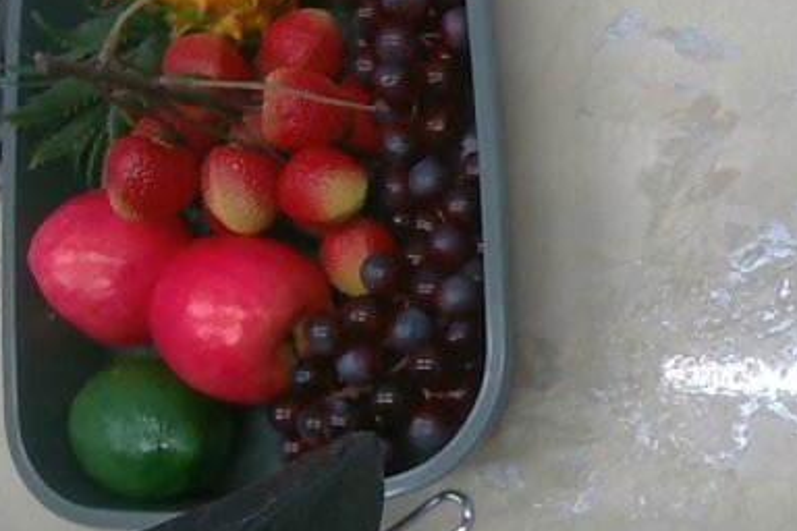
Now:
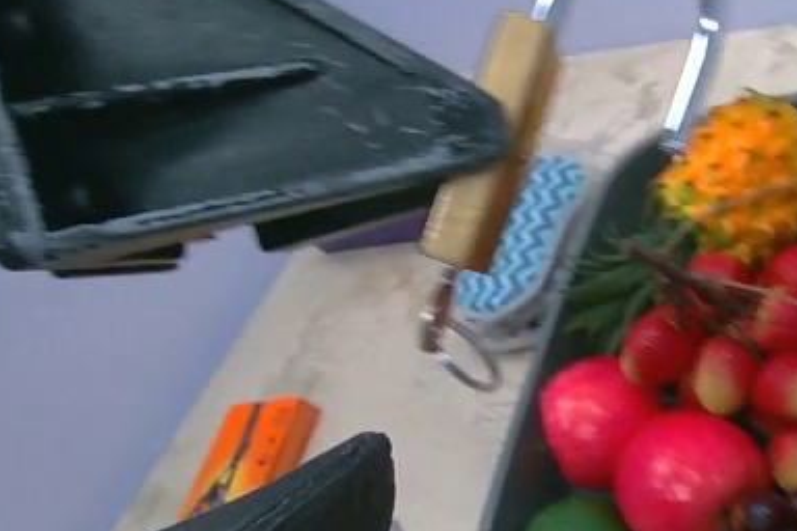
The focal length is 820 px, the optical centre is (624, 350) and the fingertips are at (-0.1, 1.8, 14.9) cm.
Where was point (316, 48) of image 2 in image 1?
out of view
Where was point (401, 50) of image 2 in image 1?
out of view
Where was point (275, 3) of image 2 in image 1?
out of view
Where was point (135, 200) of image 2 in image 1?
out of view
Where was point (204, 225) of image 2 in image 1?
out of view
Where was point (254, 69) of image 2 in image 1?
out of view
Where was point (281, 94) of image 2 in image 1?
out of view
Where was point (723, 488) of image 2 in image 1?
[272, 319]
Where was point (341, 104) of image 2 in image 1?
out of view
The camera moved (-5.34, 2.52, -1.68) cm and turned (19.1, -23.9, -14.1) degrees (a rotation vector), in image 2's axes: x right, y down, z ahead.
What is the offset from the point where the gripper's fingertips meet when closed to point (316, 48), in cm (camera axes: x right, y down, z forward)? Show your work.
Same point in image 1: out of view, so can't triangulate
Depth ≈ 14.2 cm
Right of the camera = (x - centre x) · depth / focal length = (316 - 624) · 14.2 / 820 = -5.3 cm
Down from the camera = (y - centre y) · depth / focal length = (48 - 350) · 14.2 / 820 = -5.2 cm
Offset = (right, down, depth) - fingertips = (-5.3, -5.2, 14.2) - (-0.1, 1.8, 14.9) = (-5.2, -7.0, -0.7) cm
Would closing now pinch that exact spot? no
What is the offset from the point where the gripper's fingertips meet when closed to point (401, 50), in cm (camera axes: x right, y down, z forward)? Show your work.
Same point in image 1: out of view, so can't triangulate
Depth ≈ 14.4 cm
Right of the camera = (x - centre x) · depth / focal length = (401 - 624) · 14.4 / 820 = -3.9 cm
Down from the camera = (y - centre y) · depth / focal length = (50 - 350) · 14.4 / 820 = -5.3 cm
Offset = (right, down, depth) - fingertips = (-3.9, -5.3, 14.4) - (-0.1, 1.8, 14.9) = (-3.8, -7.1, -0.5) cm
Would closing now pinch that exact spot? no
